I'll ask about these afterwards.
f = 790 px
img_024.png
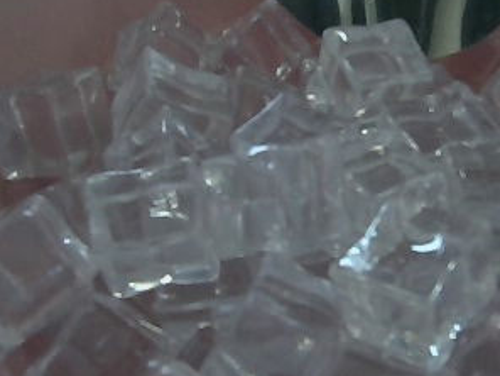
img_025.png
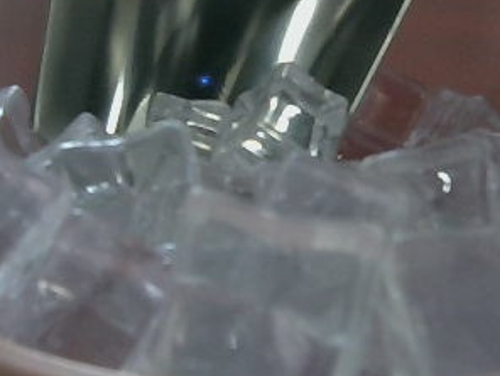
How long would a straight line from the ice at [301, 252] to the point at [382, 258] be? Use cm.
Roughly 1.4 cm
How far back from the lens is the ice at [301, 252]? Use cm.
Roughly 13.6 cm
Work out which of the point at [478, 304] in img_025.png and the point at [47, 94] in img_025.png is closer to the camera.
The point at [478, 304] in img_025.png
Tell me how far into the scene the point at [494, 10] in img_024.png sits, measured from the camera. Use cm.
Roughly 20.2 cm
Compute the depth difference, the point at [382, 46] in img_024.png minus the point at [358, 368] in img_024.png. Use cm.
Roughly 5.2 cm
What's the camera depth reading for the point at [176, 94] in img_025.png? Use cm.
Roughly 20.5 cm
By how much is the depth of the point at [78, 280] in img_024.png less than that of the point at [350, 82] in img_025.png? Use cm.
5.0 cm
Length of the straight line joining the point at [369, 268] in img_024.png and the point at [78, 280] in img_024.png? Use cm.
Roughly 5.5 cm
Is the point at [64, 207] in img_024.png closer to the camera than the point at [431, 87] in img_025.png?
Yes
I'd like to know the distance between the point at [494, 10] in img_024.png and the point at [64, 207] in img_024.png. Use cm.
Roughly 11.9 cm
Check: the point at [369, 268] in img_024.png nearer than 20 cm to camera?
Yes
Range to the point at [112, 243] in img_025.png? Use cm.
Roughly 14.0 cm
